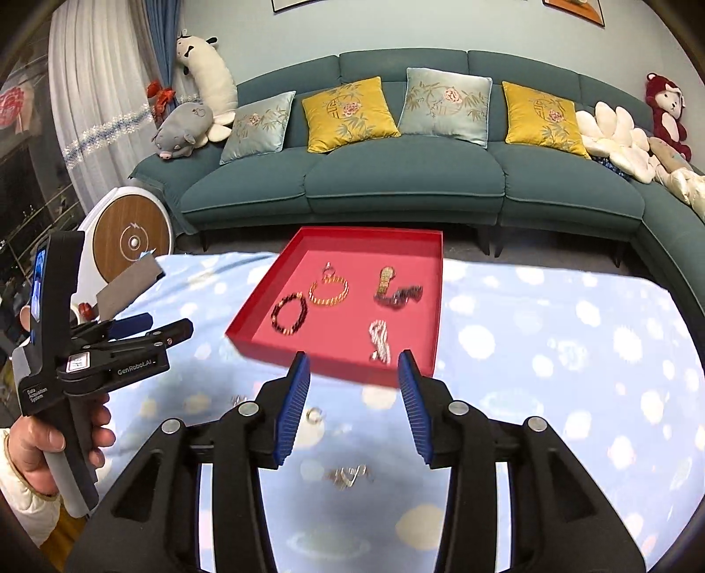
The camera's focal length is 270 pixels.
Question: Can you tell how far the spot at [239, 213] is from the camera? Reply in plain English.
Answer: The depth of the spot at [239, 213] is 40.5 inches.

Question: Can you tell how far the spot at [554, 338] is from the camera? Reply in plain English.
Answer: The depth of the spot at [554, 338] is 10.6 inches.

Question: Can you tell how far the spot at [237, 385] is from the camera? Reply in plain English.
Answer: The depth of the spot at [237, 385] is 11.6 inches.

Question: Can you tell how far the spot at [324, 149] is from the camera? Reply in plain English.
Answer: The depth of the spot at [324, 149] is 42.9 inches.

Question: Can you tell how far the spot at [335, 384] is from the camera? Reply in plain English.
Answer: The depth of the spot at [335, 384] is 11.1 inches.

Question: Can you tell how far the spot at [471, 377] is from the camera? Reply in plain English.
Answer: The depth of the spot at [471, 377] is 10.3 inches.

